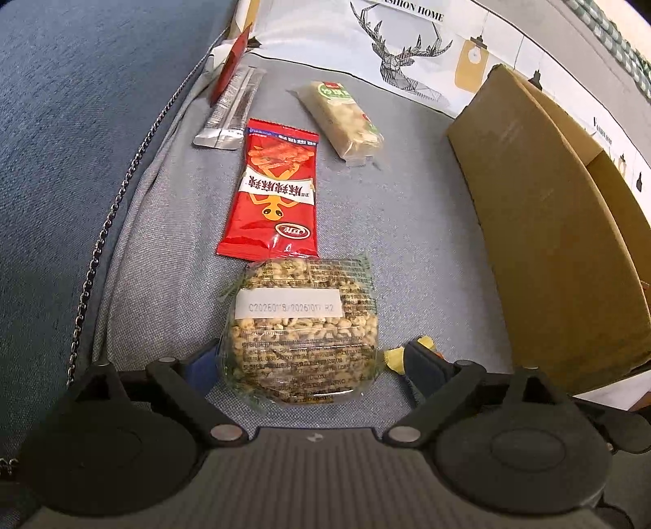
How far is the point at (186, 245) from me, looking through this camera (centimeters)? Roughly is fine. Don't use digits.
Seventeen centimetres
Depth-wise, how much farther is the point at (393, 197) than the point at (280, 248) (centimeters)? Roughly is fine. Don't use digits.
Seven centimetres
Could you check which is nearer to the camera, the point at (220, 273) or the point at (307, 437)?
The point at (307, 437)
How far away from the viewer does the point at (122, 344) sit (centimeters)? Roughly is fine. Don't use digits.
Thirteen centimetres
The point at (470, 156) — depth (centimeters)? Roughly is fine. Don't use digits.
Thirty centimetres
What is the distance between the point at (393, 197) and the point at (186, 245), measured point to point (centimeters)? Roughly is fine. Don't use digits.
Seventeen centimetres
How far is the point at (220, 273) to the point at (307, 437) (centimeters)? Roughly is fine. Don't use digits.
Thirteen centimetres
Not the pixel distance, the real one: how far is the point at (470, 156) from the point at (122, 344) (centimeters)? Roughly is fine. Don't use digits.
Thirty-six centimetres
